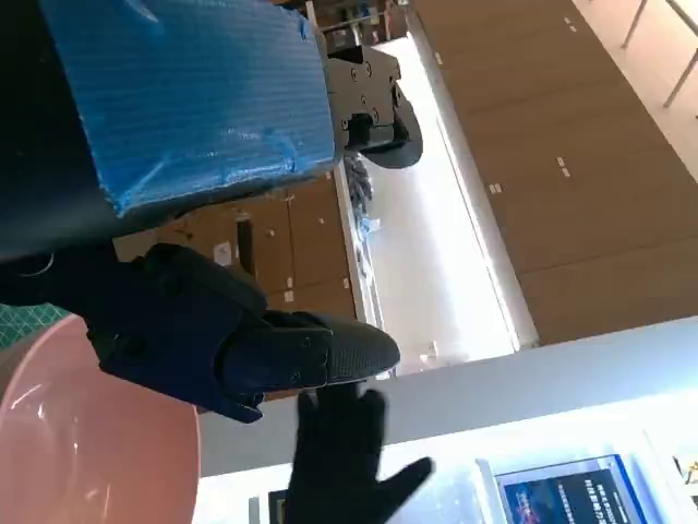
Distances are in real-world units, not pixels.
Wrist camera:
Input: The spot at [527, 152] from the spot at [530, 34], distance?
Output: 33.7 inches
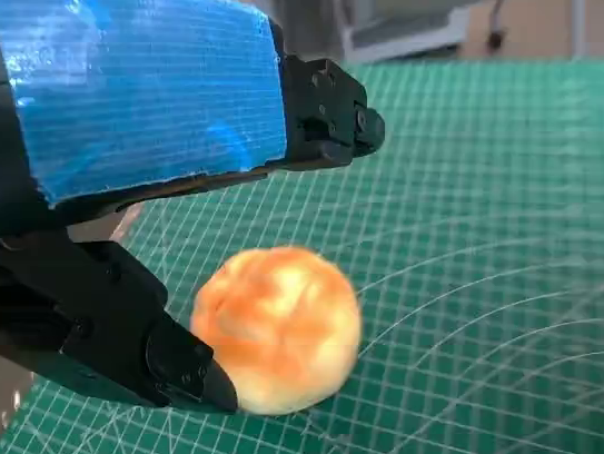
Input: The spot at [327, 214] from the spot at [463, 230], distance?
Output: 3.0 inches
